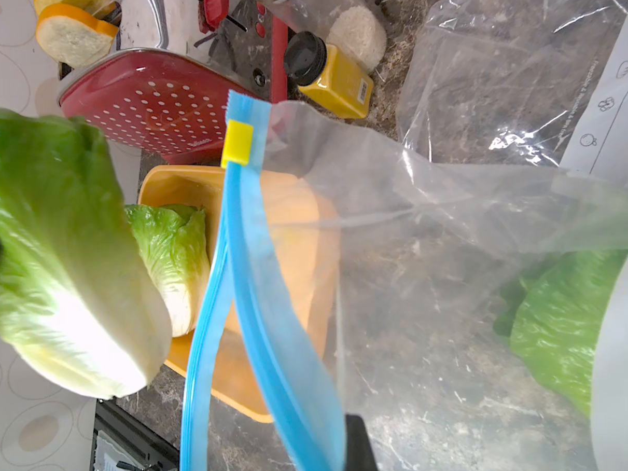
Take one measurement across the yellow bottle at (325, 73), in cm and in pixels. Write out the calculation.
True size: about 10.3 cm
Edge pixels: (287, 47), (368, 103)
Size in the image = sqrt((368 - 287)^2 + (103 - 47)^2) = 98 px
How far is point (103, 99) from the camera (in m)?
0.38
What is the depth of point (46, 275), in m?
0.18
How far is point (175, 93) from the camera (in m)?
0.37
